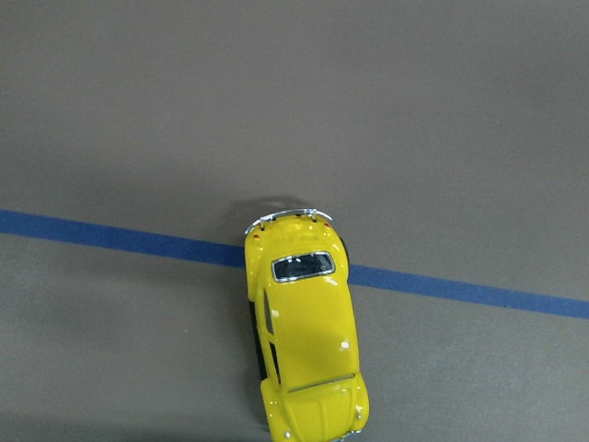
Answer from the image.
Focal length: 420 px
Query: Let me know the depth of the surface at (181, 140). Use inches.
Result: 7.8 in
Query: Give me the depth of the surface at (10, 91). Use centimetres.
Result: 18.5 cm
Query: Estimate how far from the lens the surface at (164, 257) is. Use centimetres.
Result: 19.8 cm
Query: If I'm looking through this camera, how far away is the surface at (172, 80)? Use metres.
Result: 0.197 m
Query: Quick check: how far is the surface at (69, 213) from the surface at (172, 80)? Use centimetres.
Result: 7.6 cm
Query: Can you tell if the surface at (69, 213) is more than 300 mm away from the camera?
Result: no
